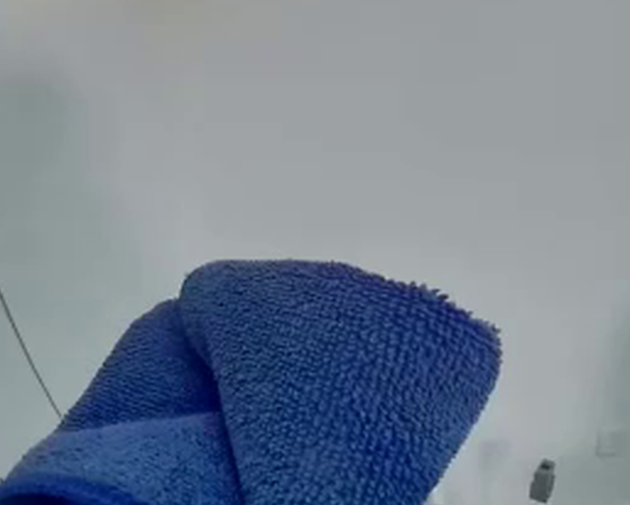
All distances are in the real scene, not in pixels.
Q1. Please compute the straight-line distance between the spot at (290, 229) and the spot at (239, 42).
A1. Around 25.7 inches.

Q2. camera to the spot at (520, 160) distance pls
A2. 37.0 inches from the camera.

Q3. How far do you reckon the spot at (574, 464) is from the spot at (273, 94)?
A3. It comes to 59.0 inches.

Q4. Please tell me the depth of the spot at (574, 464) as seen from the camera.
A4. I'd estimate 36.3 inches.

